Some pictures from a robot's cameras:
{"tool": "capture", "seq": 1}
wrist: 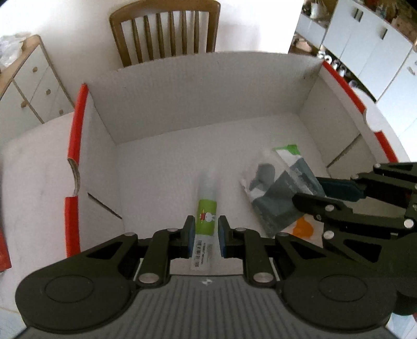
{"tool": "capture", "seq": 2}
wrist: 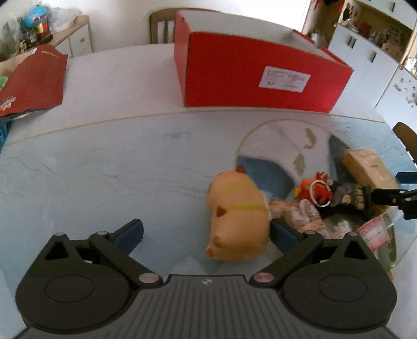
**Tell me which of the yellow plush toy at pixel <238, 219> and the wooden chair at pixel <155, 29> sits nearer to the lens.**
yellow plush toy

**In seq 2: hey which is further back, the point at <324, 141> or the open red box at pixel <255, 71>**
point at <324, 141>

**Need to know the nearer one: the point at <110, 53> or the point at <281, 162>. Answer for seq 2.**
point at <281, 162>

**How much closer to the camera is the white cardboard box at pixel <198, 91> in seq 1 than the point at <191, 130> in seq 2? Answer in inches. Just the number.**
1.5

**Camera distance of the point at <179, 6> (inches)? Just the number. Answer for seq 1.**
22.5

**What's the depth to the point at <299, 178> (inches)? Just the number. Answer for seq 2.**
8.3

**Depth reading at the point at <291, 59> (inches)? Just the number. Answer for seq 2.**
8.2

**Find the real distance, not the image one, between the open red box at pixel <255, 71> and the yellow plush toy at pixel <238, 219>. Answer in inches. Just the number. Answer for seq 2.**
7.6

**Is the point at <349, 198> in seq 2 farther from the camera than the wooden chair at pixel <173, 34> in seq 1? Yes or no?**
No.

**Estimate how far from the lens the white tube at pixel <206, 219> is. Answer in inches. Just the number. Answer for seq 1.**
7.1

